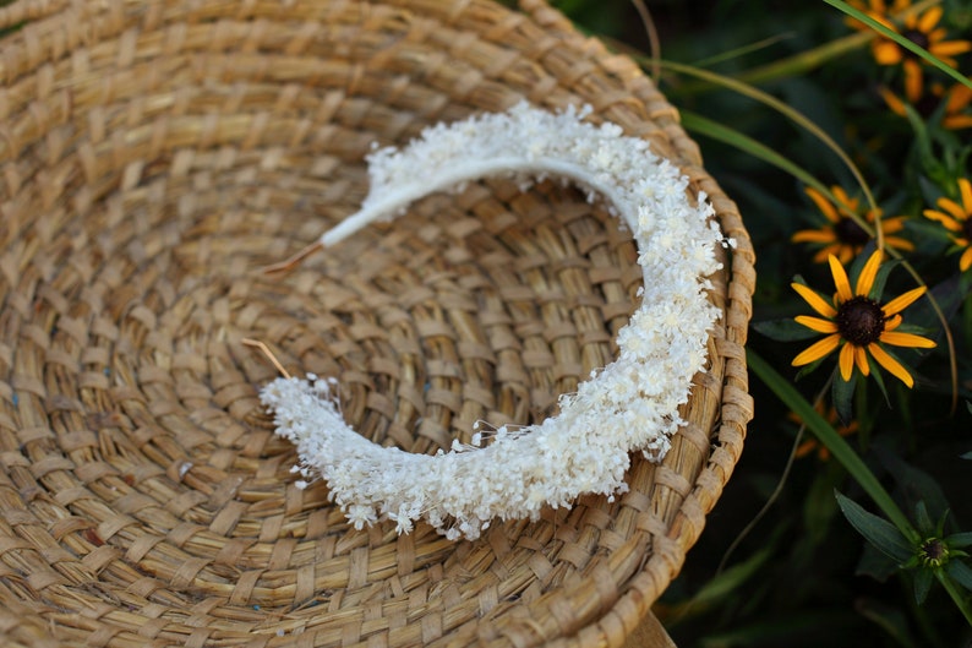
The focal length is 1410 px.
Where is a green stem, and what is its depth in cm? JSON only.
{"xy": [831, 442], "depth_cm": 58.7}
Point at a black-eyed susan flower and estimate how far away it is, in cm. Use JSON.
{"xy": [858, 324], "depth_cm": 54.7}
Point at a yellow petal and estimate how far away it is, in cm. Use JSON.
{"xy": [906, 341], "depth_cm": 54.8}
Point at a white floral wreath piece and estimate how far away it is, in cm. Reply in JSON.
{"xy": [595, 402], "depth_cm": 53.2}
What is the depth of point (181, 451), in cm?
61.2
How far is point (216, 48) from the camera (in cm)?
67.3
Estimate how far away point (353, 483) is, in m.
0.56
